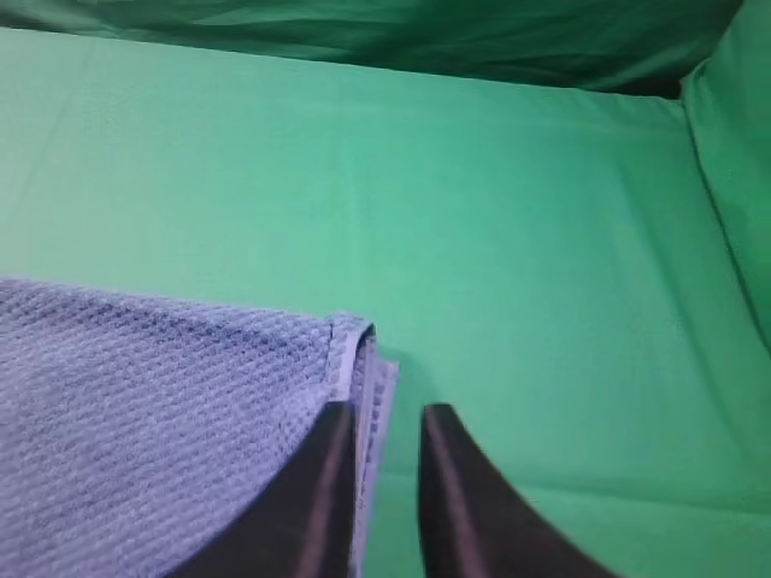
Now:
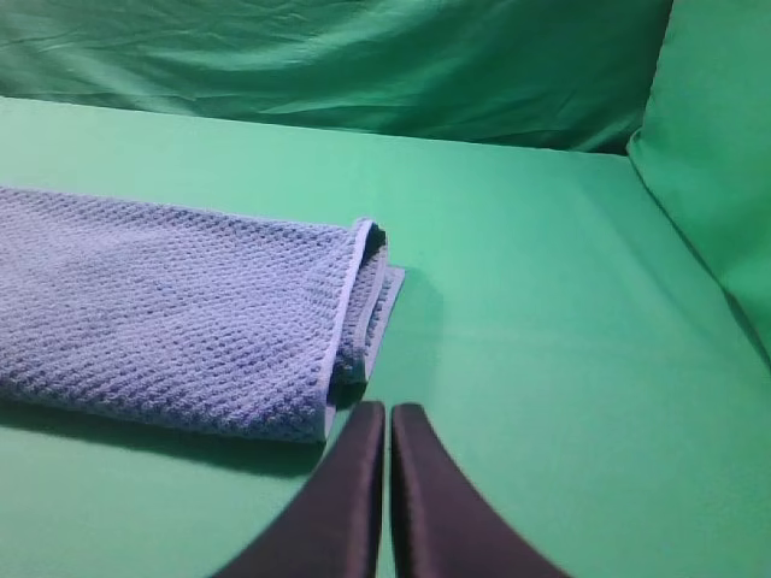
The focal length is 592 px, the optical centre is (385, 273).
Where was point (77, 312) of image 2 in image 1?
[2, 520]
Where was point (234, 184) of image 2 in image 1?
[173, 193]
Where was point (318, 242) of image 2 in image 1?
[289, 351]
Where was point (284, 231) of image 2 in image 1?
[244, 334]
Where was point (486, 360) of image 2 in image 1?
hidden
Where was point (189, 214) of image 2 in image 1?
[116, 310]
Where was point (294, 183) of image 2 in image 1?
[251, 185]
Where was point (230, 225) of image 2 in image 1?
[173, 326]
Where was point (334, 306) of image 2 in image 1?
hidden
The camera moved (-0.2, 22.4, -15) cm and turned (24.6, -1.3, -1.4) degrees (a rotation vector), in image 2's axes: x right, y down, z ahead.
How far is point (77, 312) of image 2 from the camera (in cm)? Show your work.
Match in image 1: (2, 520)
Lens distortion: small
Without the rotation = (2, 520) rotated by (-24.6, 1.3, 1.4) degrees = (-119, 889)
Parallax in y = 889 - 312 = 577 px
Pixels from centre = 889 - 273 = 616 px
Depth = (focal length * move down - pixels from centre * move ahead) / parallax = (592 * 22.4 - 616 * (-15)) / 577 = (13260.8 - (-9240)) / 577 = 22500.8 / 577 = 39.0 cm
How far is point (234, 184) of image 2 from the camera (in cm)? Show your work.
Match in image 1: (173, 193)
Lens distortion: small
Without the rotation = (173, 193) rotated by (-24.6, 1.3, 1.4) degrees = (180, 447)
Parallax in y = 447 - 184 = 263 px
Pixels from centre = 447 - 273 = 174 px
Depth = (focal length * move down - pixels from centre * move ahead) / parallax = (592 * 22.4 - 174 * (-15)) / 263 = (13260.8 - (-2610)) / 263 = 15870.8 / 263 = 60.3 cm
